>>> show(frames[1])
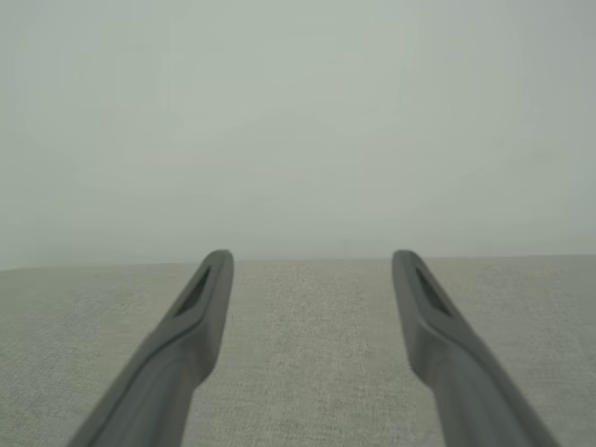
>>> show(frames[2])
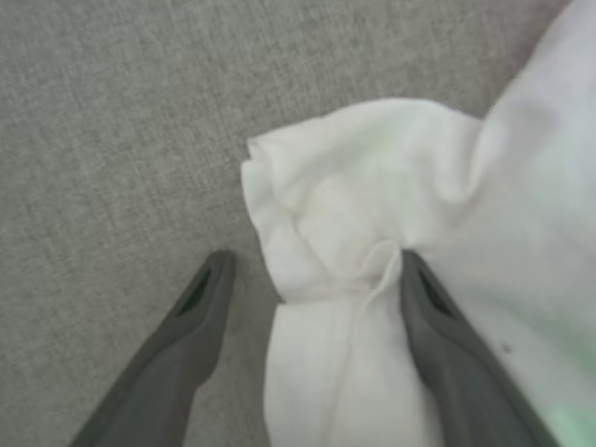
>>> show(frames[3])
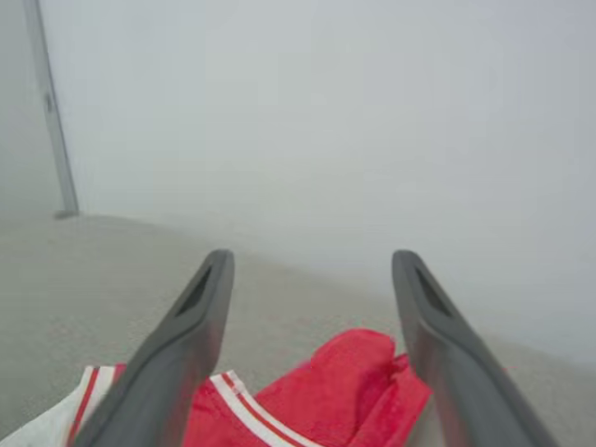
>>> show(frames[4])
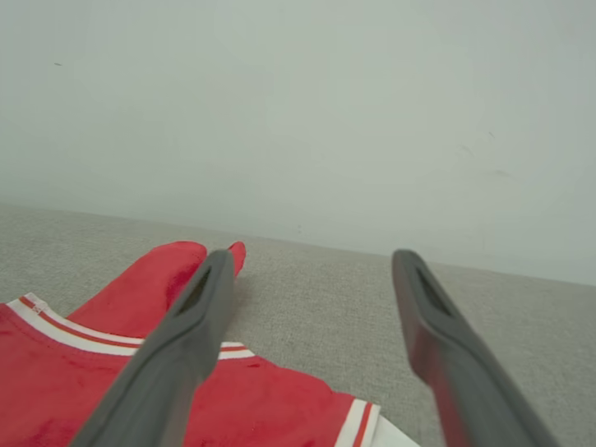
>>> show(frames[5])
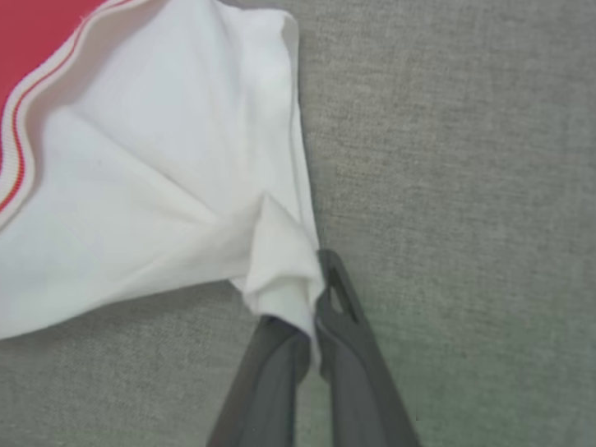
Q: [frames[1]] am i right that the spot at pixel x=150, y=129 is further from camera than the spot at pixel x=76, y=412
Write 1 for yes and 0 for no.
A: 1
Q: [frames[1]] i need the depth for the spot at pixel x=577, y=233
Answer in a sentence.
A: I'd estimate 55.2 centimeters.
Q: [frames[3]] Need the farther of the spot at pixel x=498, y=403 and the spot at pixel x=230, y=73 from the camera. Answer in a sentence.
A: The spot at pixel x=230, y=73 is further.
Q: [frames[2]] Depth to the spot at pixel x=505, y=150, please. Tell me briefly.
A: Depth: 9.2 centimeters.
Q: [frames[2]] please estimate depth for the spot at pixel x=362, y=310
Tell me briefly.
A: 9.2 centimeters, roughly.
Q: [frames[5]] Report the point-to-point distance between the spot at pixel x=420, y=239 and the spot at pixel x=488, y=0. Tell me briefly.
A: Estimated: 9.0 centimeters.
